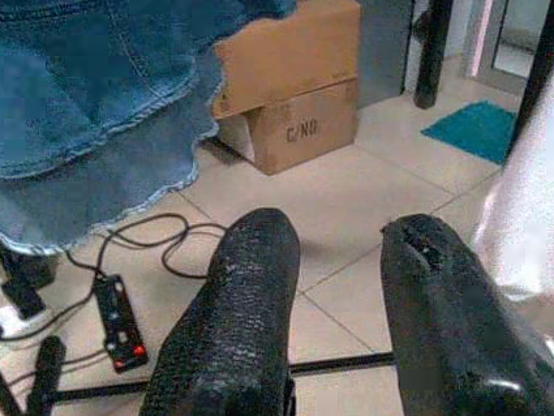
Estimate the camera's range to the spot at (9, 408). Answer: ~796 millimeters
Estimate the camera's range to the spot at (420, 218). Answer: ~88 millimeters
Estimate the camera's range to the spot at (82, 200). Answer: ~526 millimeters
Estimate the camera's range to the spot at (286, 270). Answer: ~79 millimeters
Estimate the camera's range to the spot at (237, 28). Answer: ~621 millimeters
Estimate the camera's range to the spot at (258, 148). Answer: ~1429 millimeters
